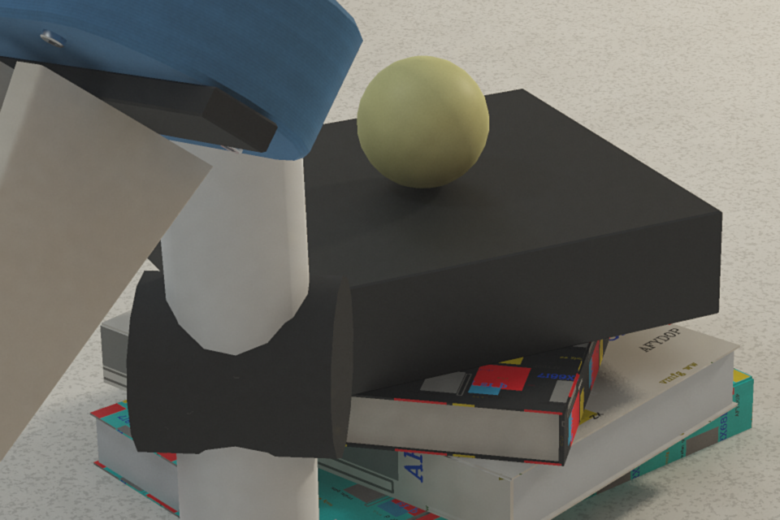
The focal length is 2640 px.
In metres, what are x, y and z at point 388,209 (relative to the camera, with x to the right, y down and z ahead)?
(-0.001, -0.021, 1.116)

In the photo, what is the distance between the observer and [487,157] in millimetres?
1171

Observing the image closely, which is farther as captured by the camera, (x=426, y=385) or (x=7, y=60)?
(x=426, y=385)

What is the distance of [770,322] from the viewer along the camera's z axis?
1.308m

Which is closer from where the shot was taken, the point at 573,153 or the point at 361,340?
the point at 361,340

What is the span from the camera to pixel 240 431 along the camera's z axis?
0.926 meters

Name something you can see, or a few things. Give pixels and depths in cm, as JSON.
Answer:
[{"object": "ball", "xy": [422, 122], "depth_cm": 110.3}]

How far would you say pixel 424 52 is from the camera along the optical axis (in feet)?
5.581

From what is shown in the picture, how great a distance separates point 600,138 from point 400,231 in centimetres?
14.0

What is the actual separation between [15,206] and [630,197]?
653mm

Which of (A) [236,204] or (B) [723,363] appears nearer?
(A) [236,204]

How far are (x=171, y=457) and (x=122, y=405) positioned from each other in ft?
0.190

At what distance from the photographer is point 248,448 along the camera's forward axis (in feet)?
3.068

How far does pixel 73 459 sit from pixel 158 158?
691mm

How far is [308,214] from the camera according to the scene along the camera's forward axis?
1.113 m

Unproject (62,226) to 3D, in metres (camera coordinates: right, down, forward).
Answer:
(-0.062, -0.006, 0.501)

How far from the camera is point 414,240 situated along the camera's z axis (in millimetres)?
1085

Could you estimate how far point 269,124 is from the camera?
0.476 meters
